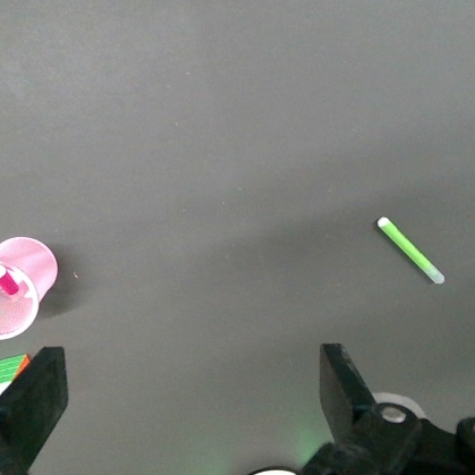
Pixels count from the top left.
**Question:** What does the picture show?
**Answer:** A robot gripper's dark jaws are over a grey surface with a few small, colourful objects on it.

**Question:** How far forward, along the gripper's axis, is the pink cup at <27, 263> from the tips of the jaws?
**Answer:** Estimated 0.319 meters.

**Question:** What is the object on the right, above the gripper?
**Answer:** It is a bright green marker-like stick with pale ends.

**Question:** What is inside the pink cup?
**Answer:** A pink and white marker-like object is in the pink cup.

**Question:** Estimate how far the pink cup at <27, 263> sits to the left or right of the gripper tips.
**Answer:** From here, 0.206 meters left.

